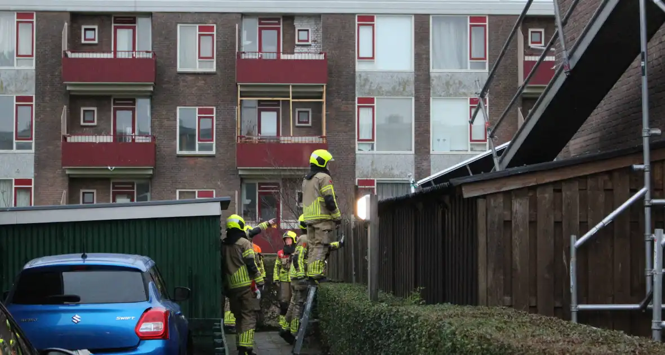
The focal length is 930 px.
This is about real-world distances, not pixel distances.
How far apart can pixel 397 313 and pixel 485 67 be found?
83.8 ft

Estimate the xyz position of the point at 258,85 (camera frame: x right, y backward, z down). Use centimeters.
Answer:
(-256, -3209, -318)

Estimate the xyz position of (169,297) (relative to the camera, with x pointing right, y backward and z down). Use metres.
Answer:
(-1.89, -10.78, 1.40)

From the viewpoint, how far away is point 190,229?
12906mm

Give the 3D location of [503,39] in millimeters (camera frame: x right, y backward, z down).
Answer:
(6027, -32750, -4855)

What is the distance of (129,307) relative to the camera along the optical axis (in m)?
8.80

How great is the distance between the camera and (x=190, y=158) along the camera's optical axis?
3256 centimetres

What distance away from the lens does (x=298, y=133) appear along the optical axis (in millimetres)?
33000

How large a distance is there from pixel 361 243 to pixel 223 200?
3200 millimetres

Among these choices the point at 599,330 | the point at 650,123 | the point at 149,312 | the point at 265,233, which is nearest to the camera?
the point at 599,330

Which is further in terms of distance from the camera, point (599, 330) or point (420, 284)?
point (420, 284)

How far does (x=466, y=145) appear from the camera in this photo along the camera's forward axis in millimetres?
32750

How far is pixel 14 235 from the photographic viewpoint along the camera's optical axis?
41.7ft

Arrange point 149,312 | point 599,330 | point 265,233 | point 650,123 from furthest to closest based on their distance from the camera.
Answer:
1. point 265,233
2. point 650,123
3. point 149,312
4. point 599,330

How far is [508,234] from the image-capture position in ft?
30.6

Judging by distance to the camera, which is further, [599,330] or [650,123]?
[650,123]

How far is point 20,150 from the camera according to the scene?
107ft

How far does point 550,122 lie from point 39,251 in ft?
22.9

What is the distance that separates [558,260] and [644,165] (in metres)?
1.27

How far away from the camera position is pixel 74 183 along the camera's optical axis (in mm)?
32531

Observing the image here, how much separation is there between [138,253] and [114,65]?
20.0m

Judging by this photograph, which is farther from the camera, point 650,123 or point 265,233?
point 265,233

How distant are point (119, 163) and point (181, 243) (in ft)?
63.5
